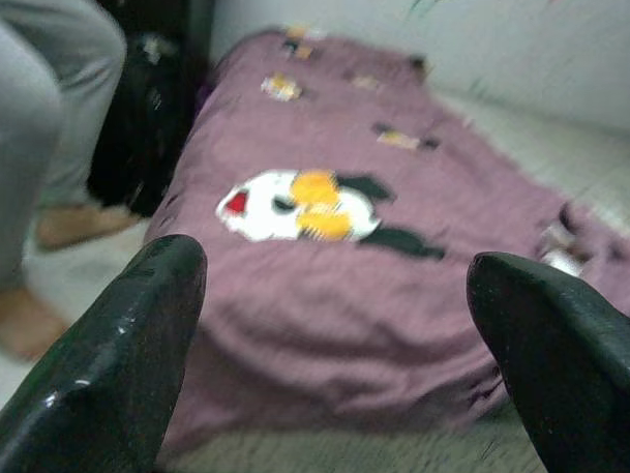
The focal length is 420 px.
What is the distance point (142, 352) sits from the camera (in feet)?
0.211

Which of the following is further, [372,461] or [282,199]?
[282,199]

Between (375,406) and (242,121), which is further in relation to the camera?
(242,121)

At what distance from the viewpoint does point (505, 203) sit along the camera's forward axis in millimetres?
659

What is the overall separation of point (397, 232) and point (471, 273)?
385 millimetres

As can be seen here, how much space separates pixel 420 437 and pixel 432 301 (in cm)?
14.5

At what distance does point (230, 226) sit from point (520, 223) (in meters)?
0.418

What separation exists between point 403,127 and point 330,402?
0.730m

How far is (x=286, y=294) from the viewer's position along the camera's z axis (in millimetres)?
336

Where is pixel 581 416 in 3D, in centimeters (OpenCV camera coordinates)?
(4.0, 2.7, 6.3)

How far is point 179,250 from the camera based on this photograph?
0.289 feet

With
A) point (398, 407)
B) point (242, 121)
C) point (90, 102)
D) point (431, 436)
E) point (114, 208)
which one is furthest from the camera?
point (114, 208)

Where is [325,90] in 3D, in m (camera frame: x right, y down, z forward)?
(0.026, -0.364, 1.054)

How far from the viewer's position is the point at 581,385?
63mm

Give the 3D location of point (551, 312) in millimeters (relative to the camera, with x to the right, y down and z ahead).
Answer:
(40, 13, 71)

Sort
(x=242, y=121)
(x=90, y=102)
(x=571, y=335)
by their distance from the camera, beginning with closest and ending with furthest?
(x=571, y=335) < (x=242, y=121) < (x=90, y=102)

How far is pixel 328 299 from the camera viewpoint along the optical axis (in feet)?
1.114

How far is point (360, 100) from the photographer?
1055 mm

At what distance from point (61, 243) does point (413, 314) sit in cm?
90.4

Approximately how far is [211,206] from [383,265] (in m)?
0.218

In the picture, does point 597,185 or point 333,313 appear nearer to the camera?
point 333,313

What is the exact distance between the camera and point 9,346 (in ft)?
2.512

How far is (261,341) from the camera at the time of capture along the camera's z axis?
1.062ft
